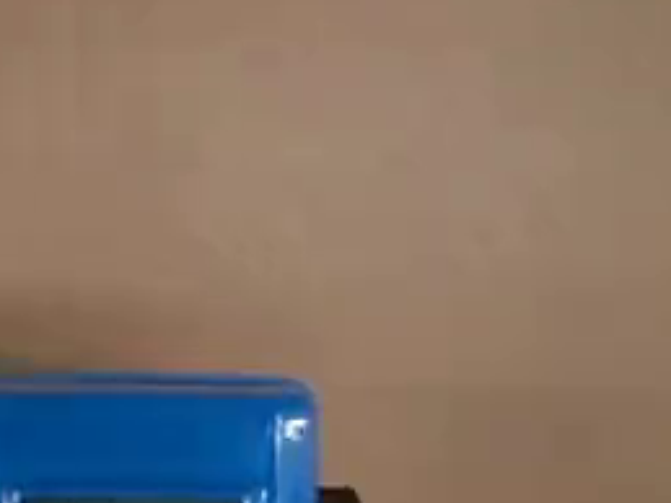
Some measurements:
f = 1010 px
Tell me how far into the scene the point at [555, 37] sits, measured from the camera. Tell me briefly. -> The distance between the lens and the point at [555, 37] is 30.0 centimeters.
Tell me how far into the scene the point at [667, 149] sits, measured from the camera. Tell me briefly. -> The distance between the lens and the point at [667, 149] is 30.7 centimeters.
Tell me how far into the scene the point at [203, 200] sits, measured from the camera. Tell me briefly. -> The distance between the lens and the point at [203, 200] is 28.2 centimeters.
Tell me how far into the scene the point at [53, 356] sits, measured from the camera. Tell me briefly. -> The distance between the lens and the point at [53, 356] is 27.5 centimeters.
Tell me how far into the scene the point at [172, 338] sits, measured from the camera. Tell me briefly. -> The distance between the lens and the point at [172, 338] is 28.1 centimeters.
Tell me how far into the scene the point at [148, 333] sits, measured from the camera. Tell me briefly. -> The distance between the lens and the point at [148, 333] is 28.0 centimeters.
